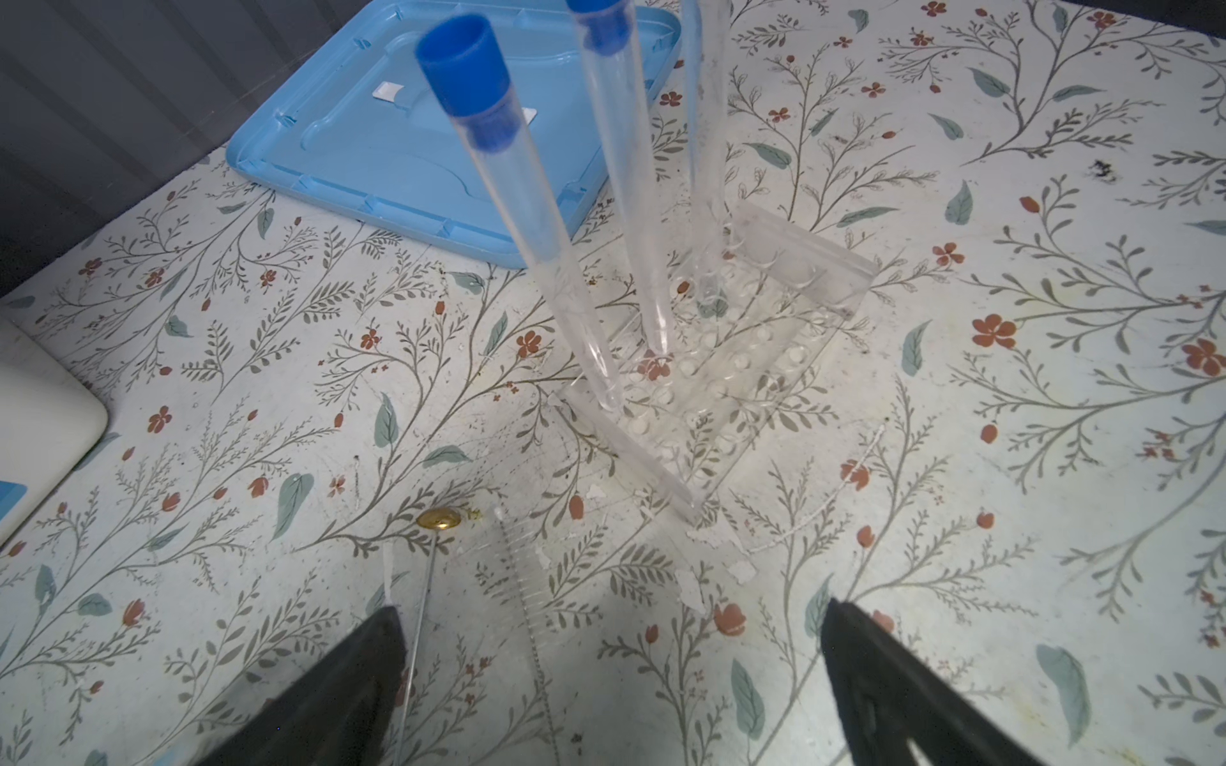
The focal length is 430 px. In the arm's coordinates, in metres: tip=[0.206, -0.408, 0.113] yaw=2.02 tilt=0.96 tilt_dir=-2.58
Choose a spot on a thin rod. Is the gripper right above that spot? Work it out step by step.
Thin rod: pixel (424, 597)
Spot straight below the gripper: (646, 631)
Offset right in the image ≈ -0.100 m
Offset up in the image ≈ 0.013 m
Image right, in the arm's axes = (cos(yaw), sin(yaw)) = (cos(2.02), sin(2.02)) = (-0.434, 0.901)
Image up, in the arm's axes = (-sin(yaw), cos(yaw)) = (-0.901, -0.434)
Move = offset right × image right + offset up × image up = -0.100 × (-0.434, 0.901) + 0.013 × (-0.901, -0.434) = (0.032, -0.096) m
Target = tip + move = (0.206, -0.408) + (0.032, -0.096) = (0.238, -0.504) m
Distance to move = √(0.032² + (-0.096)²) = 0.101 m
Lined up (within 0.02 m)? 0.101 ≥ 0.02, so no
